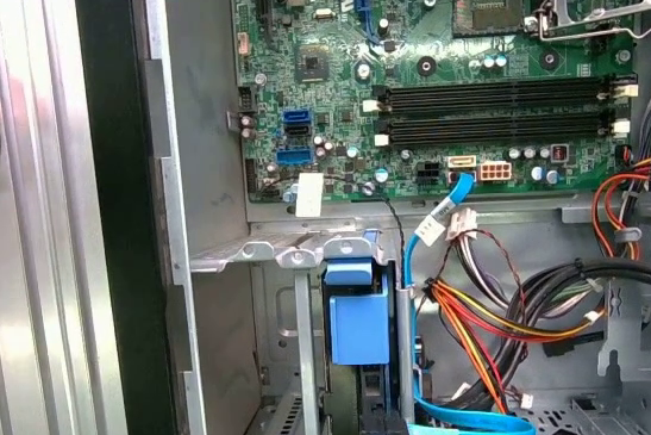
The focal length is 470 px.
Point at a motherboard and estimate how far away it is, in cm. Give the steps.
Location: (393, 78)
Opposite edges: (238, 83), (632, 79)
Size in pixels = √((632 − 238)² + (83 − 79)²) = 394 px
Actual size ≈ 23.7 cm
Distance = focal length × actual size / size in pixels = 470 × 23.7 / 394 = 28.3 cm
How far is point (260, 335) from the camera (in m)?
0.336
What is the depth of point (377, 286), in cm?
17.4
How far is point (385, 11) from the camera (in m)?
0.288
